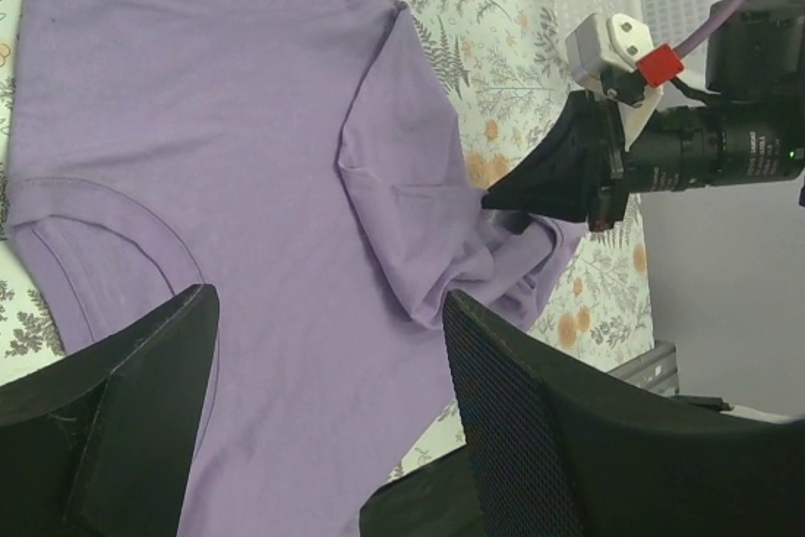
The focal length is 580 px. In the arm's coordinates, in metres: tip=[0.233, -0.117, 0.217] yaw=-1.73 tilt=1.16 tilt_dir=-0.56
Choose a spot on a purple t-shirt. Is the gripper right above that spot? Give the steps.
Purple t-shirt: pixel (236, 122)
Where the gripper would land: (73, 301)
Offset right in the picture: about 0.093 m
Offset up in the picture: about 0.115 m
Picture right, in the arm's axes = (cos(yaw), sin(yaw)) = (cos(-1.73), sin(-1.73)) = (-0.159, -0.987)
Picture up, in the arm's axes = (-sin(yaw), cos(yaw)) = (0.987, -0.159)
Move = offset right * picture right + offset up * picture up = 0.093 * (-0.159, -0.987) + 0.115 * (0.987, -0.159) = (0.099, -0.110) m
Target = tip + move = (0.233, -0.117) + (0.099, -0.110) = (0.332, -0.227) m
Distance to move = sqrt(0.099^2 + (-0.110)^2) = 0.148 m
Lined up (within 0.02 m)? 0.148 >= 0.02, so no
